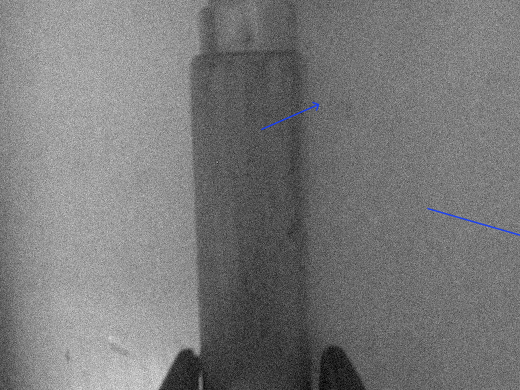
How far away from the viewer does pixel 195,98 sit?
The camera is 7.9 centimeters from pixel 195,98.

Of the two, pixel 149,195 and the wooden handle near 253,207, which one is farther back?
Pixel 149,195 is more distant.

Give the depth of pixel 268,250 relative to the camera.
About 8.1 centimeters from the camera.

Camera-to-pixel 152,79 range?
It's about 10.0 centimeters away.

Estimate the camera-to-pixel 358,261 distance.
Roughly 10.1 centimeters.

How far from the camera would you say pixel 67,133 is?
Depth: 10.6 centimeters.

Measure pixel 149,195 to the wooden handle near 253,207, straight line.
I get 3.7 centimeters.

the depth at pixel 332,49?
Maybe 9.3 centimeters.

